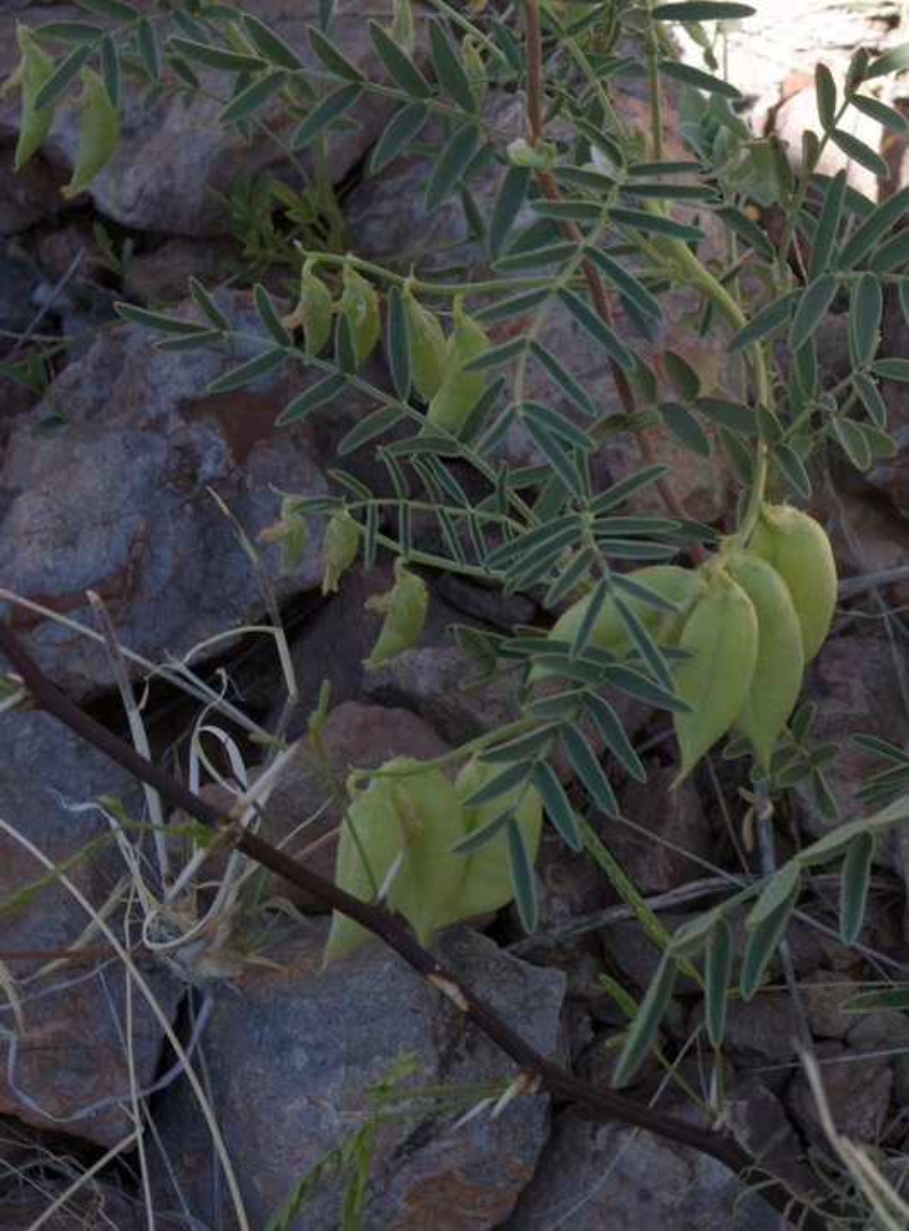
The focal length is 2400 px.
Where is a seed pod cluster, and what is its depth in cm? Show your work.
Pixel: (733, 632)
Edges: (531, 680), (829, 550)
Size in pixels = √((829 - 531)² + (680 - 550)²) = 325 px
Physical size ≈ 5.8 cm
Distance = focal length × physical size / size in pixels = 2400 × 5.8 / 325 = 42.8 cm
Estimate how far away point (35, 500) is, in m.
0.607
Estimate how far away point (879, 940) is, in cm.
55.1
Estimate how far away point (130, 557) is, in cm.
60.0
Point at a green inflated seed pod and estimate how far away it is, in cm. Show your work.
Pixel: (769, 654)
Edges: (764, 560), (767, 769)
Size in pixels = √((767 - 764)² + (769 - 560)²) = 209 px
Physical size ≈ 3.8 cm
Distance = focal length × physical size / size in pixels = 2400 × 3.8 / 209 = 43.6 cm
